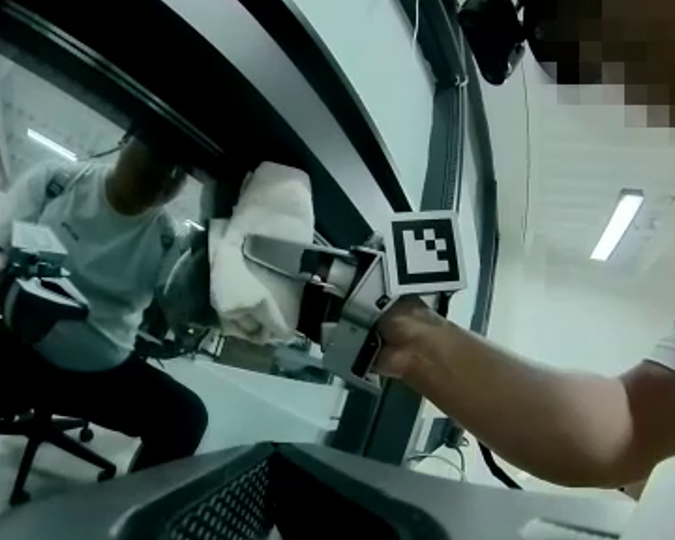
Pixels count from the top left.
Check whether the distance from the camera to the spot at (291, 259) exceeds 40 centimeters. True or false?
false
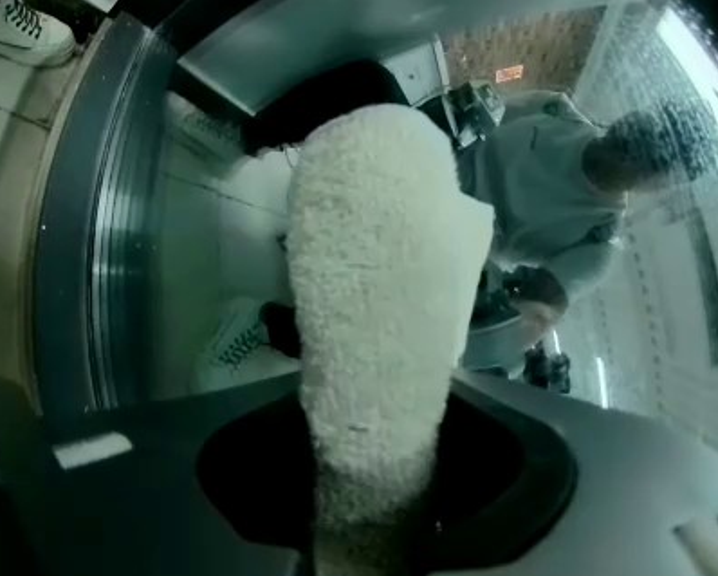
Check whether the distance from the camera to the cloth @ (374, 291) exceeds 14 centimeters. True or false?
false
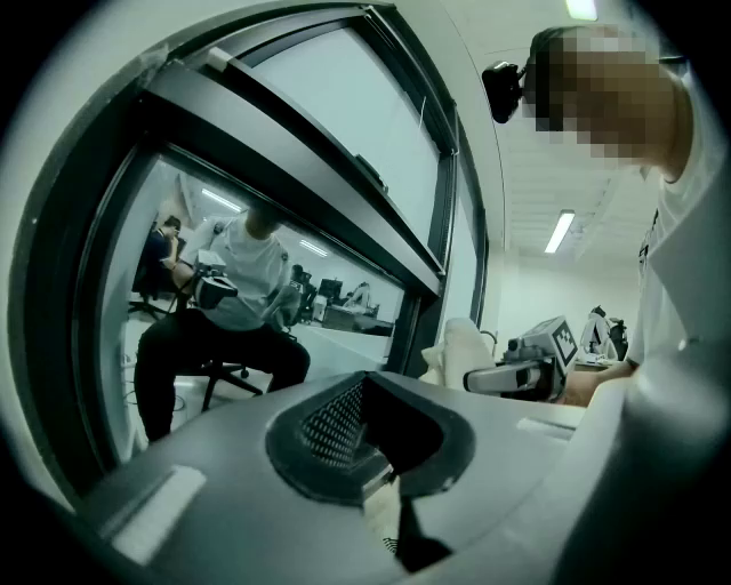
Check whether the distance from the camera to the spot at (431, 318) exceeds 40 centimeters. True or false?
true
